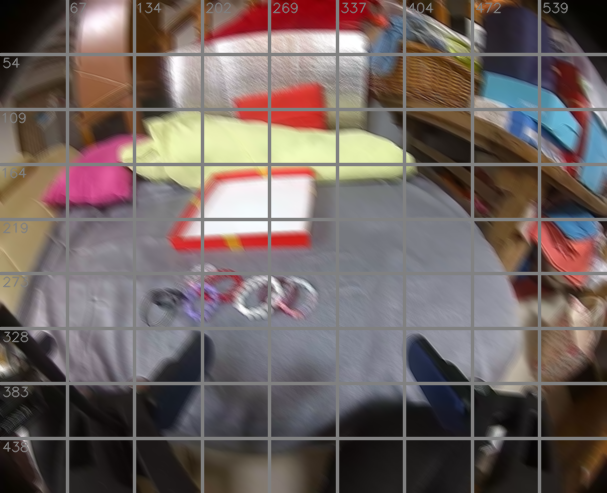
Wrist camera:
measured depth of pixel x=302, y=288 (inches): 12.8
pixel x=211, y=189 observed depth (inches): 21.4
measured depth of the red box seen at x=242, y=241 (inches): 14.9
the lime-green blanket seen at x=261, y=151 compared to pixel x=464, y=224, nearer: pixel x=464, y=224
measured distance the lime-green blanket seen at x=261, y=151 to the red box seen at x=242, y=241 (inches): 11.7
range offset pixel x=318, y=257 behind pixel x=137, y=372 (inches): 5.1
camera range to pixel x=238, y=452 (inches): 8.2
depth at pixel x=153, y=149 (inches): 20.1
